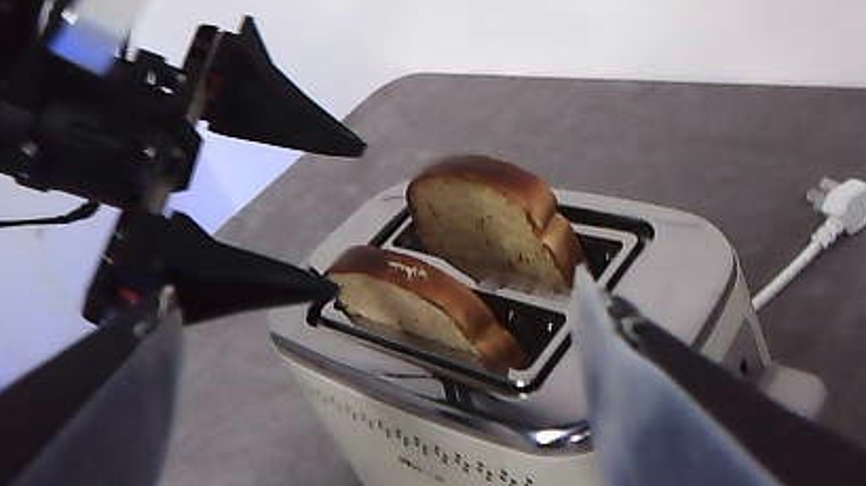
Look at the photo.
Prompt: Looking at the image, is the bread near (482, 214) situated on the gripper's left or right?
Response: right

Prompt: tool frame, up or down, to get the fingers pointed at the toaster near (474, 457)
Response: down

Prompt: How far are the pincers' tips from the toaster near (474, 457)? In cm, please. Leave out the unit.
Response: 32.9

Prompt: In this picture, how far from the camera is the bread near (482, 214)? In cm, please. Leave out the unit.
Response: 50.8

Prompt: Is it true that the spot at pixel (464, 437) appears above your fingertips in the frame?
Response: no

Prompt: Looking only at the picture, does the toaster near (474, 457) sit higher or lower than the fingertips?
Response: lower

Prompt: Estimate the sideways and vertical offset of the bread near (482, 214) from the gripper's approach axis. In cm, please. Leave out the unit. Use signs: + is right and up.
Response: (5.3, -15.5)

